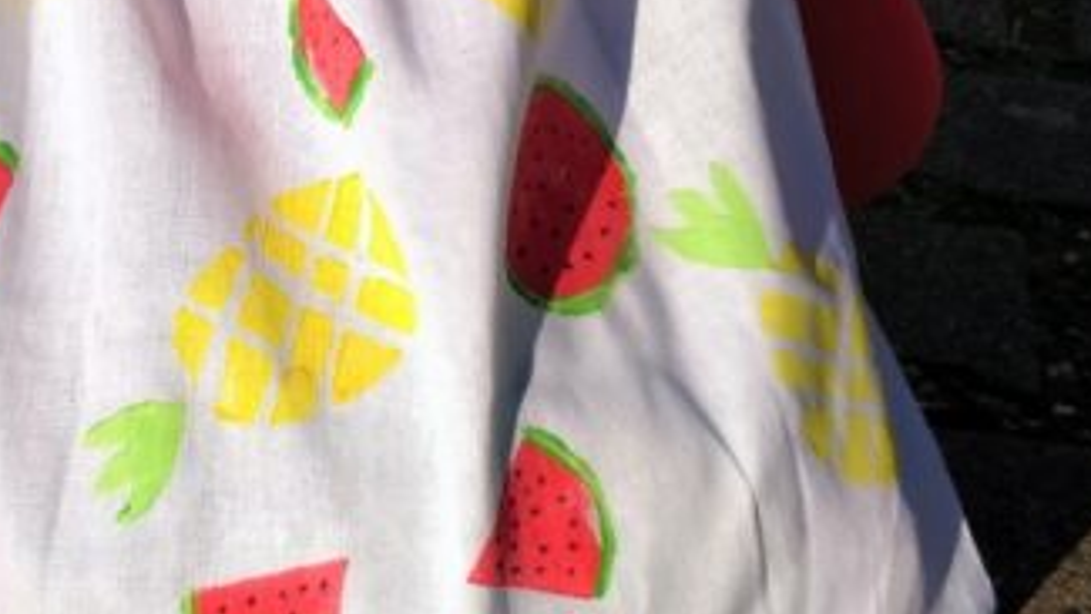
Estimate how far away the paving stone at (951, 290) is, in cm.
202.3
